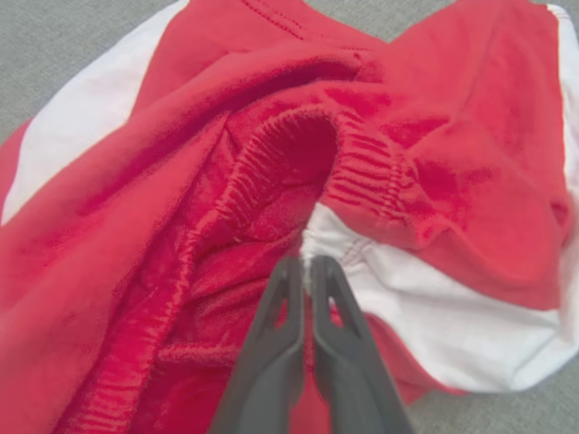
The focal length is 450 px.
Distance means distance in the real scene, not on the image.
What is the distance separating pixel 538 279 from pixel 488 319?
1.8 centimetres

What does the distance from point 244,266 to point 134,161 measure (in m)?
0.046

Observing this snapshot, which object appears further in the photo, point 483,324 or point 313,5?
point 313,5

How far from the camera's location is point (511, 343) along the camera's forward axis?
0.125 metres

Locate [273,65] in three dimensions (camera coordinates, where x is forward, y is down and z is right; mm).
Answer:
(145, -48, -5)

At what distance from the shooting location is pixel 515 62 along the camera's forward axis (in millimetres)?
193

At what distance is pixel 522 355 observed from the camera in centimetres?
12.5

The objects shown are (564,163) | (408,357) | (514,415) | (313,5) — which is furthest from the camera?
(313,5)

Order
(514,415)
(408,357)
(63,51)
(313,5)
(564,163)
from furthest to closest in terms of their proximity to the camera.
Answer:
(313,5) > (63,51) > (564,163) > (514,415) > (408,357)

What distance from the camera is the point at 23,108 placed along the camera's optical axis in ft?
0.607

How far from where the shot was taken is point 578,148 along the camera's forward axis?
0.184 m

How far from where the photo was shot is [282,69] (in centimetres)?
14.6

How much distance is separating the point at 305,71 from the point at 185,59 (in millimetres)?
60

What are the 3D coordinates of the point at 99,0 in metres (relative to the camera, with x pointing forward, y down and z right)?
(0.229, -0.107, -0.093)

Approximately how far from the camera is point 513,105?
0.179 meters

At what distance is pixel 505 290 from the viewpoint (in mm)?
121

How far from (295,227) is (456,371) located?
64 millimetres

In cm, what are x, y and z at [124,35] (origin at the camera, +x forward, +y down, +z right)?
(21.4, -8.4, -7.6)

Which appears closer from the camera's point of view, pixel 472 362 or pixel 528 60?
pixel 472 362

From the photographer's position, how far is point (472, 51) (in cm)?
18.5

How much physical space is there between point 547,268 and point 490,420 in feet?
0.196

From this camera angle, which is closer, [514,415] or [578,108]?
[514,415]

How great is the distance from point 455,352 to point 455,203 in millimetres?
42
